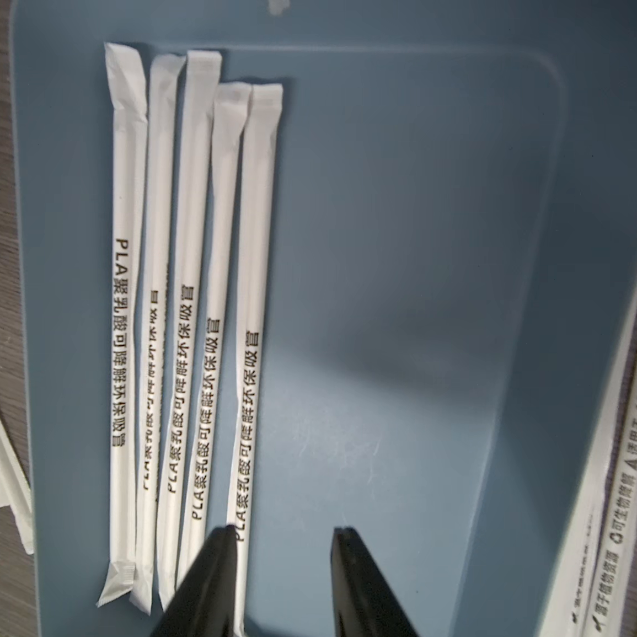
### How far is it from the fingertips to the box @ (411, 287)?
90mm away.

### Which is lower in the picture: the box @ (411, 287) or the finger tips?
The finger tips are lower in the picture.

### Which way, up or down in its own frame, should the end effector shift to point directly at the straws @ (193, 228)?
Move the gripper up.

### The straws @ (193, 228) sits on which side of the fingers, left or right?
That's left.

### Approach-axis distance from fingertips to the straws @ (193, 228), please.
About 88mm.

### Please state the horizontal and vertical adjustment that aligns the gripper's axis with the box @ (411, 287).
The gripper should go 42mm right and 40mm up.

